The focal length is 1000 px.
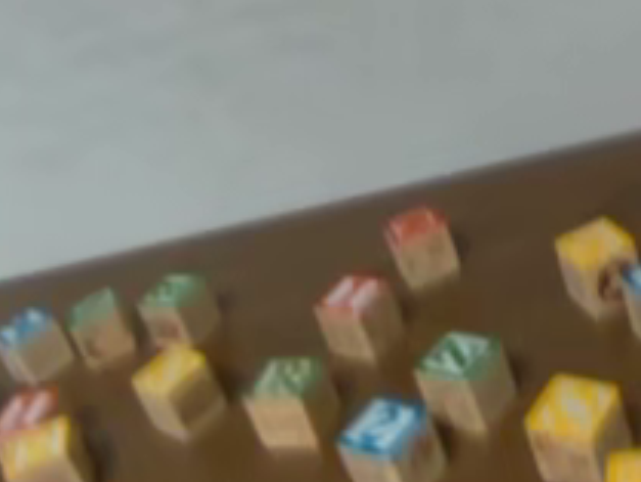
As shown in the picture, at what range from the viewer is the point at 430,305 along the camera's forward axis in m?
0.54

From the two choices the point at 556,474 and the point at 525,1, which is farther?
the point at 525,1

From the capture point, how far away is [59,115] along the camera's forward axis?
0.68m

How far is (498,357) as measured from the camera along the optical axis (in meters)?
0.44

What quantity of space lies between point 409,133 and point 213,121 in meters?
0.13

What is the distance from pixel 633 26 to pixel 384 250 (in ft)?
0.67

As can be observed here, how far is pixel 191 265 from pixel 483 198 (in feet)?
0.65

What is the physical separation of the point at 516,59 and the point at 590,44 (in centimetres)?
4.7

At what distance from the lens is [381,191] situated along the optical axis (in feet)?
2.20

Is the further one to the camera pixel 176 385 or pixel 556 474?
pixel 176 385

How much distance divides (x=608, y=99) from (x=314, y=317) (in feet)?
0.76

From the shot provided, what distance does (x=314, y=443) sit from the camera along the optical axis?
1.539 ft

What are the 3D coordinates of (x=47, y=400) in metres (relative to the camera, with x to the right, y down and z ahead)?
(-0.135, 0.079, 0.532)

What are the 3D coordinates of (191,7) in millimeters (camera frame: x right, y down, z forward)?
(-79, -146, 625)

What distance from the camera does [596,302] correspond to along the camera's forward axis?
0.47m

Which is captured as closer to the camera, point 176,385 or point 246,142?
point 176,385

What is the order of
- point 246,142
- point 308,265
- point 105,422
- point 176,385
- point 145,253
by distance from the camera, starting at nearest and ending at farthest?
point 176,385, point 105,422, point 308,265, point 246,142, point 145,253

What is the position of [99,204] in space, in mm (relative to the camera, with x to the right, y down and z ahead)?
(-149, -27, 710)

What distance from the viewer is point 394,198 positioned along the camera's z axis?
65.6 centimetres

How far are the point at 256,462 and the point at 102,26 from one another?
30.6 centimetres

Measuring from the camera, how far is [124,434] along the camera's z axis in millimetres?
539

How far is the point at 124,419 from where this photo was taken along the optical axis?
1.812 ft

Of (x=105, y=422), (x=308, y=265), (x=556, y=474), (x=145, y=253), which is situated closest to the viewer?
(x=556, y=474)
